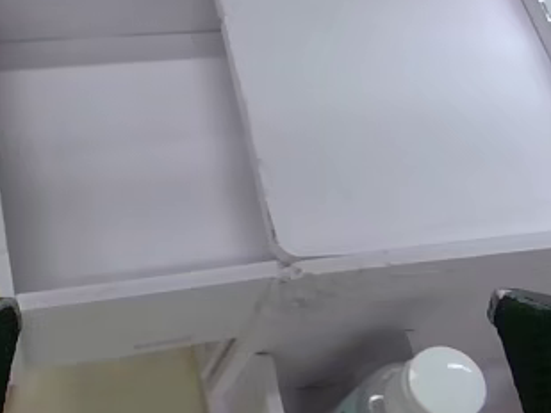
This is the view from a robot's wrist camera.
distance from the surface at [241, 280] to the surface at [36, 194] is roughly 8.6cm
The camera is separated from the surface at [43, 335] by 19.3cm.
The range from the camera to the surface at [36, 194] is 23.9cm.
